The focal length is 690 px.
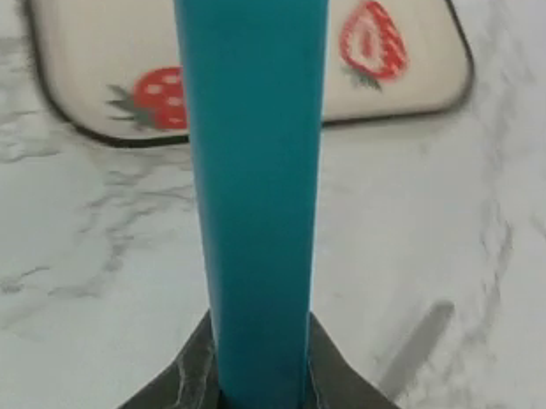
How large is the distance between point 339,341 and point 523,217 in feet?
0.503

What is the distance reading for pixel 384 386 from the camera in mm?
359

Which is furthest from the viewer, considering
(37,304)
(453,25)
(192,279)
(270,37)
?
(453,25)

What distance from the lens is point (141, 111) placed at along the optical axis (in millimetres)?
368

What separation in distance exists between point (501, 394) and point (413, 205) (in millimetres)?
117

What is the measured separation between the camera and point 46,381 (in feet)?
1.015

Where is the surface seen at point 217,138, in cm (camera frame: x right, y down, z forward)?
(-0.6, -0.7, 7.2)

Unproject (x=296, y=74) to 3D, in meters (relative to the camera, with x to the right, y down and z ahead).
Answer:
(0.002, -0.013, 0.068)

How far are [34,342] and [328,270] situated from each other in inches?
6.08

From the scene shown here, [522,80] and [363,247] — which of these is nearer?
[363,247]

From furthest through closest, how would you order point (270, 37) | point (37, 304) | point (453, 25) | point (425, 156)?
point (453, 25) → point (425, 156) → point (37, 304) → point (270, 37)

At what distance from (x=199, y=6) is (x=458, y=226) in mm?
369

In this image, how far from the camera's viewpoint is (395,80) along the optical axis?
16.94 inches

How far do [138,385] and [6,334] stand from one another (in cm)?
6.5

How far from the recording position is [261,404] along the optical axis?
10.1 centimetres

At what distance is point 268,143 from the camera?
7.3cm

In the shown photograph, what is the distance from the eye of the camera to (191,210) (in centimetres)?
36.1

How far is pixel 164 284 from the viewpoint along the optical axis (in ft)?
1.124

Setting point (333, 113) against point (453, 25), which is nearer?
point (333, 113)

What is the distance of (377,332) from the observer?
36.9cm

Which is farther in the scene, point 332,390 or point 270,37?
point 332,390

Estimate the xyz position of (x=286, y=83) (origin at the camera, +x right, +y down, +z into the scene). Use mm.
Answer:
(1, -12, 69)
